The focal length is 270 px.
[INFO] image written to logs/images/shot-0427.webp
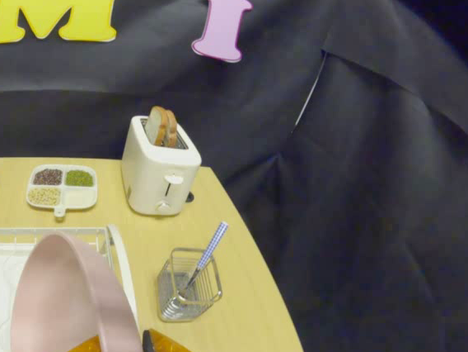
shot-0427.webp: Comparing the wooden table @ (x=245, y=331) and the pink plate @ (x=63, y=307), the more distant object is the wooden table.
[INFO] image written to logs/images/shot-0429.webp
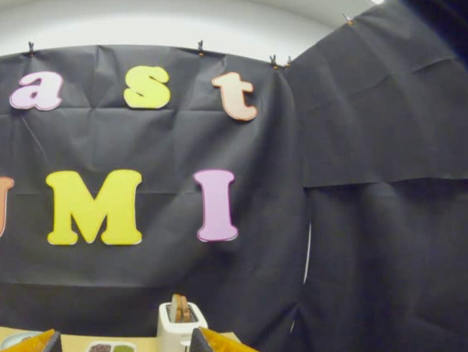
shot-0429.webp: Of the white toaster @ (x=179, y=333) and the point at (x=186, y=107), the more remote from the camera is the point at (x=186, y=107).
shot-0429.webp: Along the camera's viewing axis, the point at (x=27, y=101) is 78.1 cm out.
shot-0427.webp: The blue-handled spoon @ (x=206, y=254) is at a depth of 37.2 cm.
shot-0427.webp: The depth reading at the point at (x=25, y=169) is 50.3 cm.
